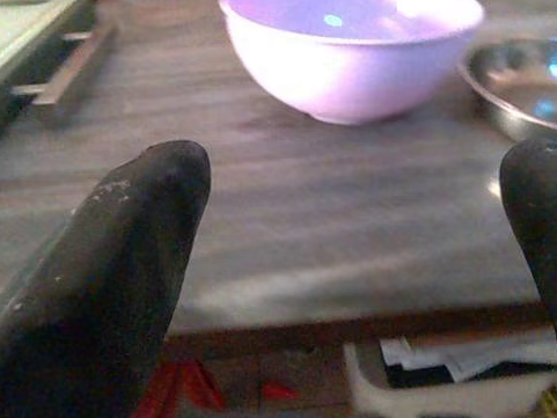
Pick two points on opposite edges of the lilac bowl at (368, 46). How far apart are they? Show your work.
Real size ≈ 11.5 cm
Opposite edges: (234, 46), (466, 46)
Apparent size = 466 − 234 = 232 px
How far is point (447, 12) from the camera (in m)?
0.278
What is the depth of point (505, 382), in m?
0.607
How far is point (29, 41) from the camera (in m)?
0.304
